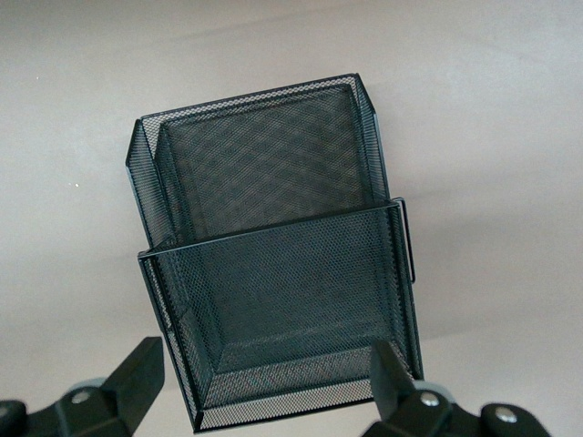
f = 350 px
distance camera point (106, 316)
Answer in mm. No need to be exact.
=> 498
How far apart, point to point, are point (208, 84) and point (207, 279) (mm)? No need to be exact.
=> 256
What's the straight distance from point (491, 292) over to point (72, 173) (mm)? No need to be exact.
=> 597
